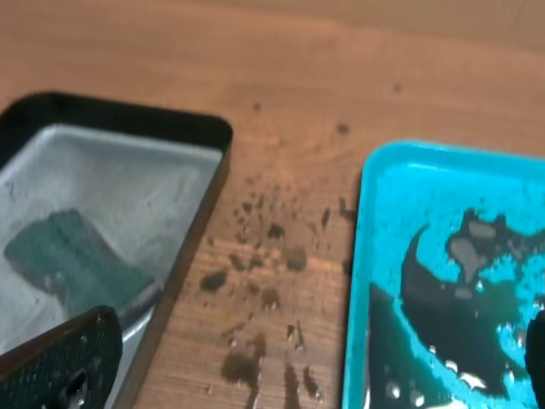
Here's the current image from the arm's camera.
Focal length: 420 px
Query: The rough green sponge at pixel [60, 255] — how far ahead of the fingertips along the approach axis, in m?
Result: The approach-axis offset between the TCP and the rough green sponge at pixel [60, 255] is 0.140 m.
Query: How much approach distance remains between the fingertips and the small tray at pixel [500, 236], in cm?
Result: The fingertips would draw even with the small tray at pixel [500, 236] after a forward move of 20.9 cm.
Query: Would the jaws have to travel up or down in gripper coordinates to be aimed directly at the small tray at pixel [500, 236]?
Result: In gripper coordinates, pointing straight at the small tray at pixel [500, 236] requires the gripper to move down.
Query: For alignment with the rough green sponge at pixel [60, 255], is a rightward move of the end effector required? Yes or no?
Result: No.
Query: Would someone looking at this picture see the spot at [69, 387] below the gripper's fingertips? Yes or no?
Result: Yes.
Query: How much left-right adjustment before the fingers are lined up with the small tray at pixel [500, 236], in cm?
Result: Measured sideways from the fingers, the position of the small tray at pixel [500, 236] is 13.9 cm to the right.
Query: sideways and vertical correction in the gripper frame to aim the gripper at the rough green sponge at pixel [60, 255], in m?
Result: Aligning the claw with the rough green sponge at pixel [60, 255] in gripper coordinates takes 0.163 m to the left and 0.083 m down.
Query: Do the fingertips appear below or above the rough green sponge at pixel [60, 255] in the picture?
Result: In the picture, the fingertips are below the rough green sponge at pixel [60, 255].
